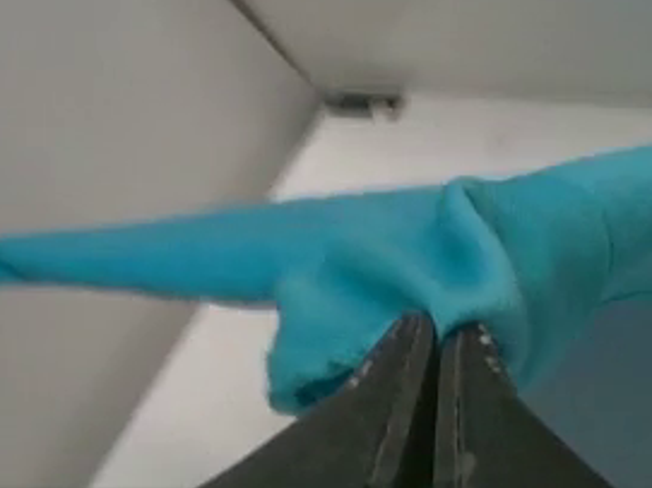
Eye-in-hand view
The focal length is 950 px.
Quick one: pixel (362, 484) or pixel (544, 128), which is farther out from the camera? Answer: Pixel (544, 128) lies farther out.
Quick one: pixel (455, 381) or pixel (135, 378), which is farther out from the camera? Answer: Pixel (135, 378) lies farther out.
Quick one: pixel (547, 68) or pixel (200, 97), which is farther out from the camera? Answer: Pixel (200, 97) lies farther out.
